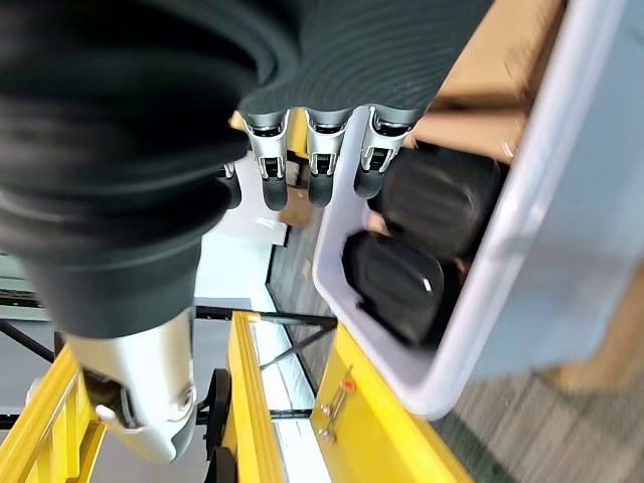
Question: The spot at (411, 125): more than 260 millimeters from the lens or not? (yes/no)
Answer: no

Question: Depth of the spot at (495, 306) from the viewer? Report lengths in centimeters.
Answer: approx. 27.8 centimeters

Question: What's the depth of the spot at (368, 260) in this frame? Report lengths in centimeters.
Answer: approx. 50.3 centimeters

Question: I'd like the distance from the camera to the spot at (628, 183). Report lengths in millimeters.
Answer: approx. 315 millimeters

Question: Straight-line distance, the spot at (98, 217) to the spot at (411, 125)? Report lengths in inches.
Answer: approx. 4.2 inches

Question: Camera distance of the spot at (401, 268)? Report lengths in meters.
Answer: approx. 0.439 meters

